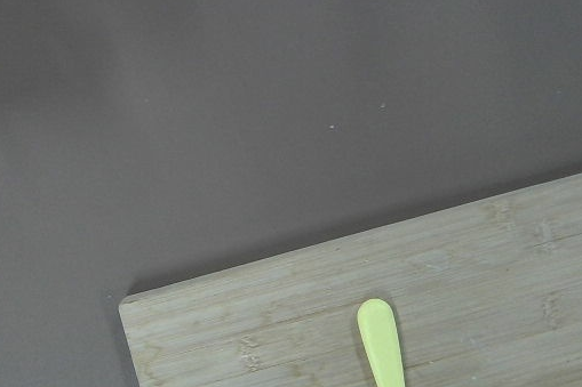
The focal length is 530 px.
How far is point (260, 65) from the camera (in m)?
0.34
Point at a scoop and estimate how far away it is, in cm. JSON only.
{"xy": [376, 323], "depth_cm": 32.0}
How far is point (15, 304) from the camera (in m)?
0.34
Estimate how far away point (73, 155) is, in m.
0.35
